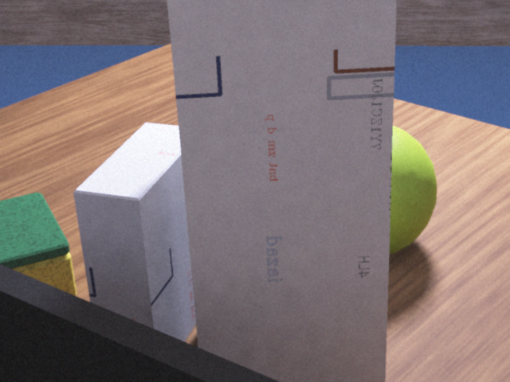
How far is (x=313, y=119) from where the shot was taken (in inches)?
12.04

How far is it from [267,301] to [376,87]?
0.09m

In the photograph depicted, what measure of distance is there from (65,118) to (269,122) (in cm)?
36.2

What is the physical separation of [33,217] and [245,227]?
16.6 cm

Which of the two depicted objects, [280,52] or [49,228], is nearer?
[280,52]

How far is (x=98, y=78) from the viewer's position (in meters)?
0.70

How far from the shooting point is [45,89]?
2547 millimetres

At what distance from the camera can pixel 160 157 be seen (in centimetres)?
37.7

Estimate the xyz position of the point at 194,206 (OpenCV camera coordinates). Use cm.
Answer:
(-2.1, 0.5, 31.9)

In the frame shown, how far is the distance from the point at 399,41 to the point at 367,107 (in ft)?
8.17

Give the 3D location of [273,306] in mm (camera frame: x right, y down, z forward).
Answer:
(7, 43, 340)

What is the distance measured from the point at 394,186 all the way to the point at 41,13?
8.417 ft

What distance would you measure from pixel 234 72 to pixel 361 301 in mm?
101

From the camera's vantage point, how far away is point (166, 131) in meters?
0.40

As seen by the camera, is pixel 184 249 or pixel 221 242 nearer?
pixel 221 242

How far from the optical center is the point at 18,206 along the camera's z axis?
0.46 metres

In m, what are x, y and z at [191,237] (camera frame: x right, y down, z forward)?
(-0.022, 0.016, 0.325)

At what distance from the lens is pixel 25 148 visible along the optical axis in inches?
23.58

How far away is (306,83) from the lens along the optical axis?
0.984ft

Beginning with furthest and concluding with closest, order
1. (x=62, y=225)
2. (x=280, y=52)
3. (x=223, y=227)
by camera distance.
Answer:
(x=62, y=225)
(x=223, y=227)
(x=280, y=52)

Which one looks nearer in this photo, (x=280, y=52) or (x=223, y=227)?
(x=280, y=52)

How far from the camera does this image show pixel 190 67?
0.970ft

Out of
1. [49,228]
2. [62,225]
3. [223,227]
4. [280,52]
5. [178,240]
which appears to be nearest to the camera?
[280,52]
